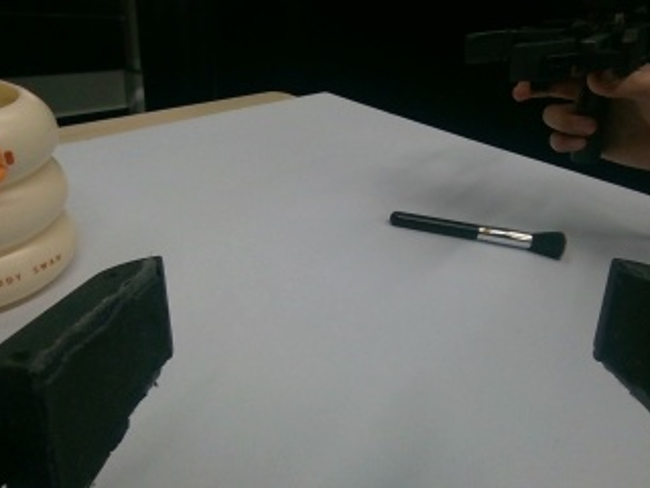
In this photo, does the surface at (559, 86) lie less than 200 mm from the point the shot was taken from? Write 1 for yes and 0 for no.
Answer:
0
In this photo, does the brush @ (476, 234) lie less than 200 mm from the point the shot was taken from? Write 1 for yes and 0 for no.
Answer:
0
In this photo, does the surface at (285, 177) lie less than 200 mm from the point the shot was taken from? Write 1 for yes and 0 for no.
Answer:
0
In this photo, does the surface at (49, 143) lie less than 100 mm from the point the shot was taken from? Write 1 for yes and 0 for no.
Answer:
0
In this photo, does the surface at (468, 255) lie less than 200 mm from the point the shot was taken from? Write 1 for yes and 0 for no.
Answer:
0
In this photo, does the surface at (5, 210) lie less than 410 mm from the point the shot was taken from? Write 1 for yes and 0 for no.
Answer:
1
